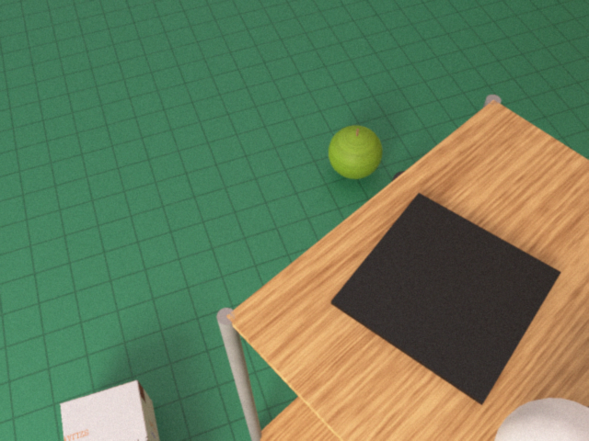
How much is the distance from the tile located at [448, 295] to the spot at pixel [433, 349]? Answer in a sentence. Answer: Measured in 3D, the distance from the tile located at [448, 295] to the spot at pixel [433, 349] is 3.5 centimetres.
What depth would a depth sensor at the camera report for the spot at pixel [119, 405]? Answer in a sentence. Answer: From the viewpoint of this photo, the spot at pixel [119, 405] is 51.8 centimetres away.
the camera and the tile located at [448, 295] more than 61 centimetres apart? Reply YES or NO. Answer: NO
